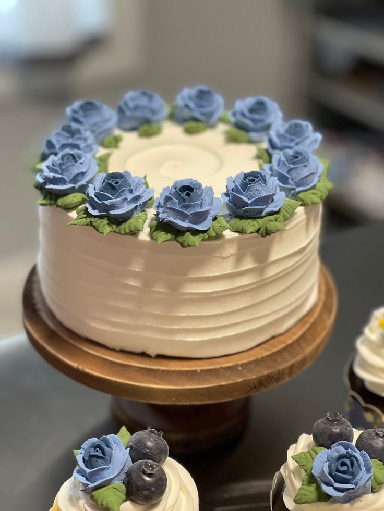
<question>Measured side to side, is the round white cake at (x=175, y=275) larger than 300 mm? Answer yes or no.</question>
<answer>No</answer>
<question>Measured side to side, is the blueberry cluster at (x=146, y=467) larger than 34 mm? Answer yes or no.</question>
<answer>No</answer>
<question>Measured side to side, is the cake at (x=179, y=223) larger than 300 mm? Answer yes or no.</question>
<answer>No</answer>
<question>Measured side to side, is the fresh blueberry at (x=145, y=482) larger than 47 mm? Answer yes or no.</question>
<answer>No</answer>
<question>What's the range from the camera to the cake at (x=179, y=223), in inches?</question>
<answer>21.5 in</answer>
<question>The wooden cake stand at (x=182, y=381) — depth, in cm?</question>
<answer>56.9 cm</answer>
